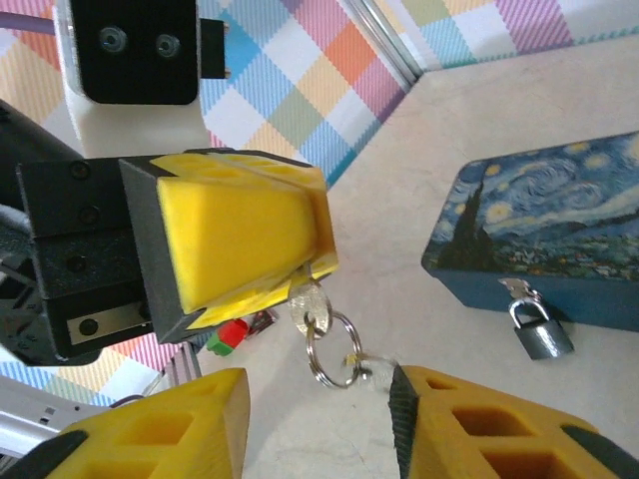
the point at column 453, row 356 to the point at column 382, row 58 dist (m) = 0.667
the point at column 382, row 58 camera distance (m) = 0.816
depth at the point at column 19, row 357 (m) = 0.241
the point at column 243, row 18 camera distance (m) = 0.687
